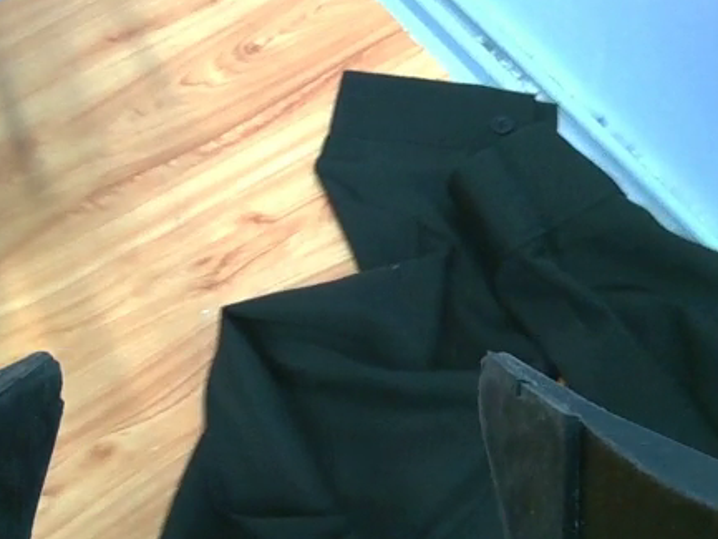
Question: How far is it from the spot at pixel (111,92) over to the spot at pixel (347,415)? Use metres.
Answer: approx. 0.25 m

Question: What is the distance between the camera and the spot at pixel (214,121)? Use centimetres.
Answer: approx. 41 cm

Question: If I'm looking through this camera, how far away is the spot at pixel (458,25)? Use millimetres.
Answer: approx. 462 mm

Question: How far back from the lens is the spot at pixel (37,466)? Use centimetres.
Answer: approx. 13 cm

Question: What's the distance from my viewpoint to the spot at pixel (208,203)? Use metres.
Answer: approx. 0.38 m

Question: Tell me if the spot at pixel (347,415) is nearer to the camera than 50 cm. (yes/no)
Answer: yes

